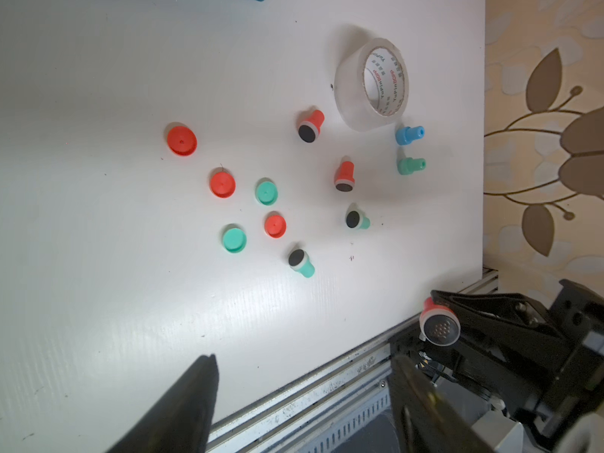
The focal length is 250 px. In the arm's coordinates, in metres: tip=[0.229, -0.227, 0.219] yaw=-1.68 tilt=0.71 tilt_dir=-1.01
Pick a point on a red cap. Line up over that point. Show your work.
Red cap: pixel (180, 137)
Spot straight below the gripper: (194, 268)
Error right in the picture ~ -0.012 m
Error up in the picture ~ 0.123 m
Picture right, in the arm's axes = (cos(yaw), sin(yaw)) = (cos(-1.68), sin(-1.68)) = (-0.109, -0.994)
Picture up, in the arm's axes = (-sin(yaw), cos(yaw)) = (0.994, -0.109)
Move = error right * picture right + error up * picture up = -0.012 * (-0.109, -0.994) + 0.123 * (0.994, -0.109) = (0.124, -0.001) m
Target = tip + move = (0.229, -0.227) + (0.124, -0.001) = (0.353, -0.228) m
Length of the move = sqrt(0.124**2 + (-0.001)**2) = 0.124 m
Lined up before moving (within 0.02 m)? 0.124 >= 0.02, so no
